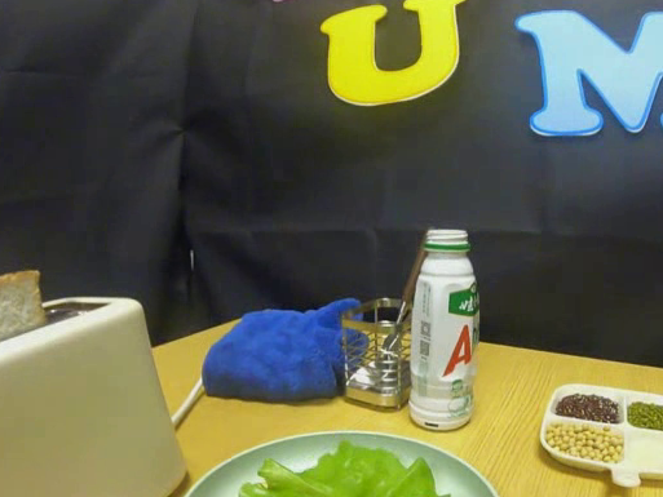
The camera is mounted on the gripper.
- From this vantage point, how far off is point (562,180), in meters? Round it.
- 0.56 m
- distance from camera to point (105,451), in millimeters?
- 207 mm
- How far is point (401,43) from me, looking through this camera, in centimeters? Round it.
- 73 cm
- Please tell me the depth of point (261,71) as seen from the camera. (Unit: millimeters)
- 942 mm
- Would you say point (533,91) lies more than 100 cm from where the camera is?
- No
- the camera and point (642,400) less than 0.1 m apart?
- No
